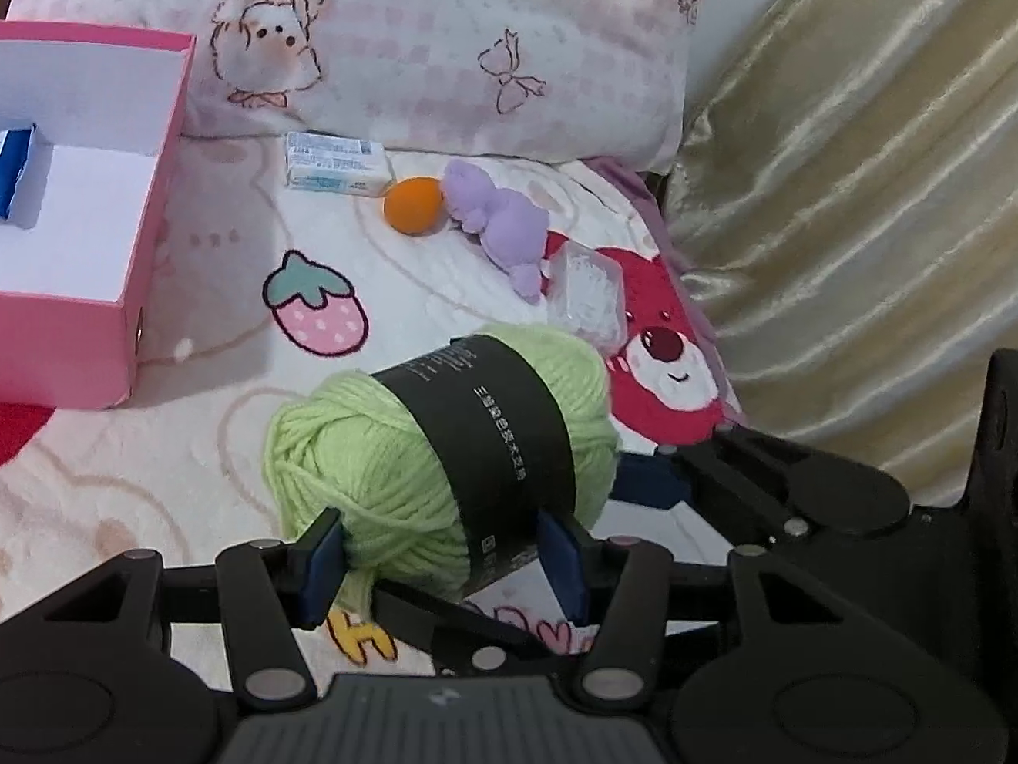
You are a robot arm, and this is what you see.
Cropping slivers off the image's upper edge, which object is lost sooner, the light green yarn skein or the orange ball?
The orange ball

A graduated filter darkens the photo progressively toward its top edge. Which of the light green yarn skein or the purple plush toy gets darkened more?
The purple plush toy

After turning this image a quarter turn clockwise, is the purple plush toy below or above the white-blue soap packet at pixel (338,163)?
Below

